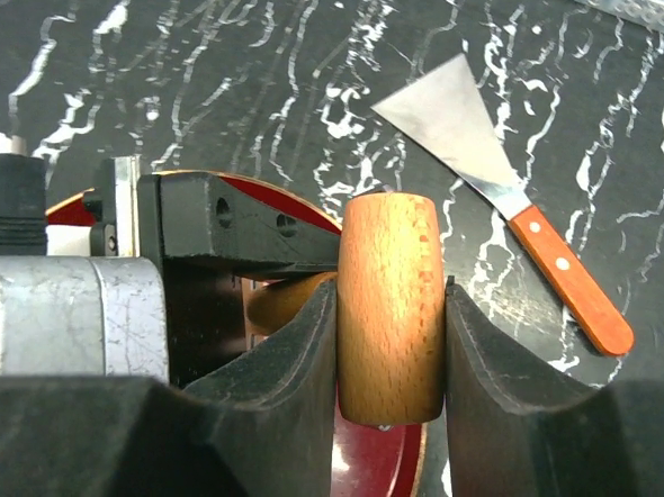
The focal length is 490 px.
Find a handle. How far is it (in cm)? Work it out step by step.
Location: (597, 314)
Endpoints: (519, 213), (625, 352)
Size in the image = √((625 − 519)² + (352 − 213)²) = 175 px
True size ≈ 11.4 cm
Depth = focal length × true size ÷ size in the image = 490 × 11.4 ÷ 175 = 31.9 cm
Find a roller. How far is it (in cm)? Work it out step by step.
Location: (391, 280)
Endpoints: (390, 192), (390, 424)
Size in the image = 424 − 192 = 232 px
True size ≈ 6.0 cm
Depth = focal length × true size ÷ size in the image = 490 × 6.0 ÷ 232 = 12.7 cm
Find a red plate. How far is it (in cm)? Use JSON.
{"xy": [377, 457], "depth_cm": 31.1}
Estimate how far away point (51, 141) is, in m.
0.343
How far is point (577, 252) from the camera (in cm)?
34.7
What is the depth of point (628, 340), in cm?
31.9
